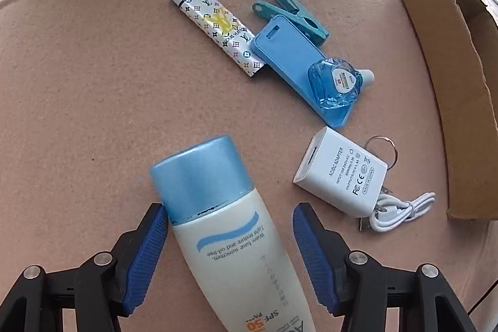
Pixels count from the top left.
<question>If a finger tracing straight across the picture must touch the round blue lid before the white charger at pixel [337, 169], does it start from the left or right?</question>
<answer>left</answer>
<question>Scanning the image like a line of Arabic text, which would you come to first, the white AQUA bottle at pixel [237, 258] or the white charger?</question>
<answer>the white charger</answer>
<question>Scrolling through this picture from its lower end, which of the white AQUA bottle at pixel [237, 258] or the white charger do you come across first?</question>
<answer>the white AQUA bottle</answer>
<question>Turn the image a quarter turn counterclockwise. Which of the white AQUA bottle at pixel [237, 258] or the white charger would then be further right?</question>
<answer>the white AQUA bottle</answer>
